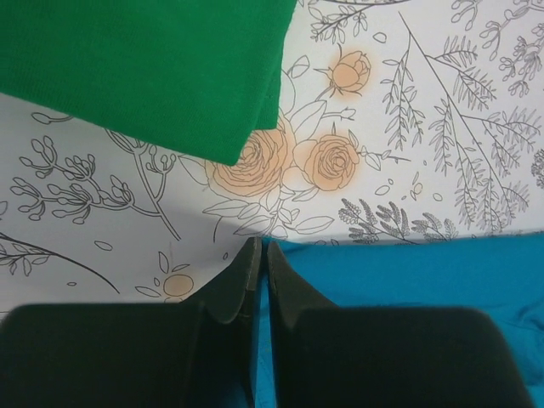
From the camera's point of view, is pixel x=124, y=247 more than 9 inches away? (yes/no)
No
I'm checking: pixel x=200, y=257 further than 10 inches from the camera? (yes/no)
No
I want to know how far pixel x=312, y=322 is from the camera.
1.3 inches
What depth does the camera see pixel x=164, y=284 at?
5.6 inches
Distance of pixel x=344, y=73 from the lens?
5.6 inches
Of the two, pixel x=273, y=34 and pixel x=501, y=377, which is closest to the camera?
Pixel x=501, y=377
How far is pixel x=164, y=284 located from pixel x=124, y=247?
0.9 inches
